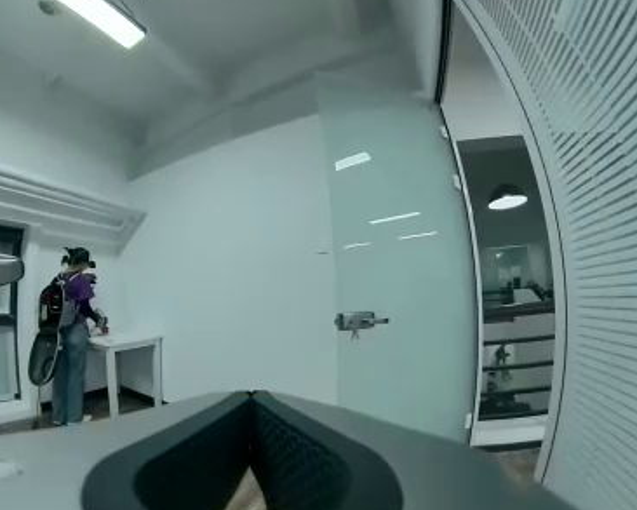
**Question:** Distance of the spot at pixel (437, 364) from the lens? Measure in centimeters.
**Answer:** It's roughly 131.8 cm from the lens.

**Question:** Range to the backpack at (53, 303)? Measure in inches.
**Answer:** 58.3 in or so.

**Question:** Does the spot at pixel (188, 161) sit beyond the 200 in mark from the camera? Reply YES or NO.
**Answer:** NO.

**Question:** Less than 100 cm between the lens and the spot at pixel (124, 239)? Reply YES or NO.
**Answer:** NO.

